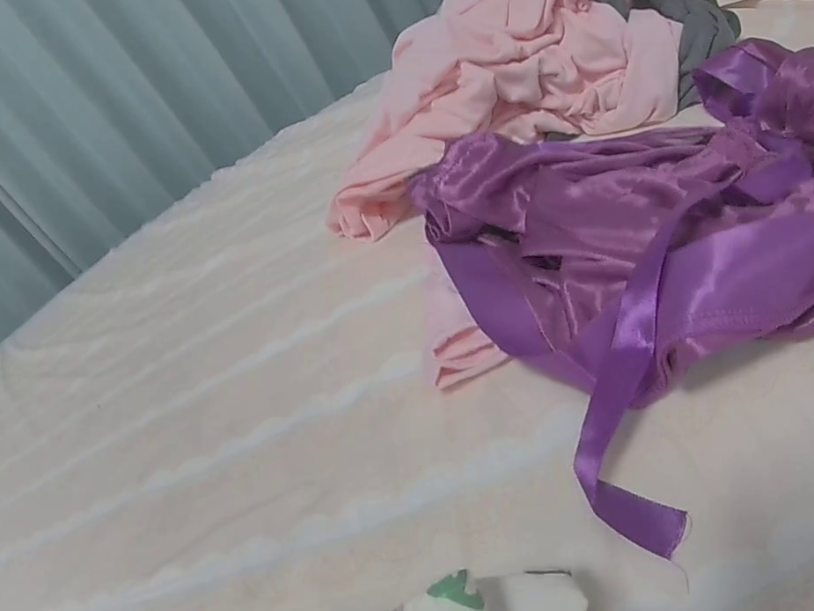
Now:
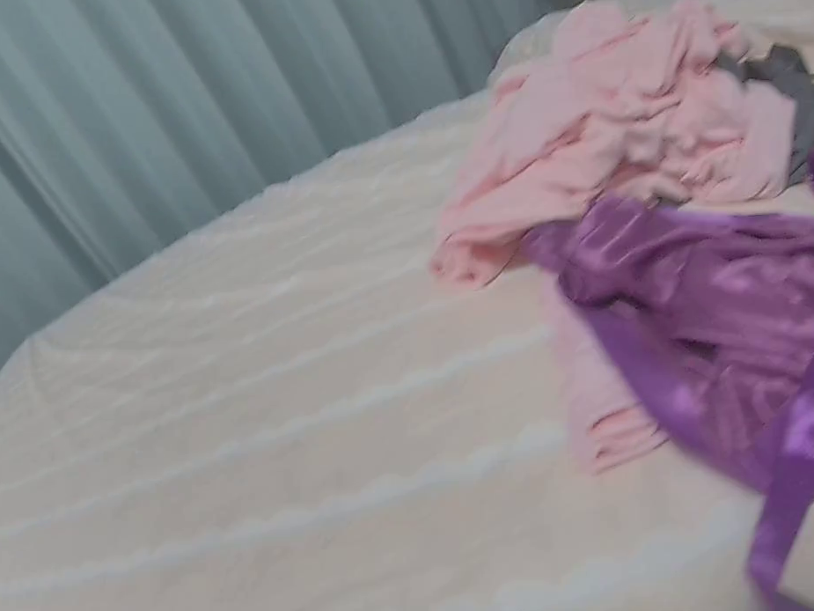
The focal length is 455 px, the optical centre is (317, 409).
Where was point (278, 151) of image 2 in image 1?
[230, 142]
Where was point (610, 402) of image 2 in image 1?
[456, 325]
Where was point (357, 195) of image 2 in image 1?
[288, 173]
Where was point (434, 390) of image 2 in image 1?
[318, 338]
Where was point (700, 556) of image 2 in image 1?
[537, 460]
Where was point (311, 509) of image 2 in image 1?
[208, 456]
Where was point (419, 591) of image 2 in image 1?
[281, 514]
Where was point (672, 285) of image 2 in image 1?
[525, 209]
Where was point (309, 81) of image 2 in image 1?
[251, 67]
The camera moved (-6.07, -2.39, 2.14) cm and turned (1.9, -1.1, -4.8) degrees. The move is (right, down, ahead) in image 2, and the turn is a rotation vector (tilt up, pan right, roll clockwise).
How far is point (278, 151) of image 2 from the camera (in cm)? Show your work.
Match in image 1: (230, 142)
Lens distortion: too large to triangulate
Depth ~ 120.4 cm
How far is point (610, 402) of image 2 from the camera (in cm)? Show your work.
Match in image 1: (456, 325)
Lens distortion: too large to triangulate
Depth ~ 18.4 cm
